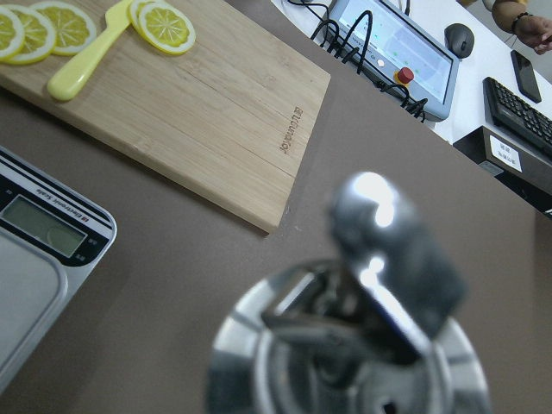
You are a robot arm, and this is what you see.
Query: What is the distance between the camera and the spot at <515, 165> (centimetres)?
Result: It's 74.6 cm away.
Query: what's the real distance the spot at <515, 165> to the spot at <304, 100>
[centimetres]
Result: I get 50.4 cm.
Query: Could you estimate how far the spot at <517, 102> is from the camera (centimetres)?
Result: Its depth is about 95.1 cm.
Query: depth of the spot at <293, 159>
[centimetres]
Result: About 42.0 cm.
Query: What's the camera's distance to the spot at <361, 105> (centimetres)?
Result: 53.9 cm from the camera.
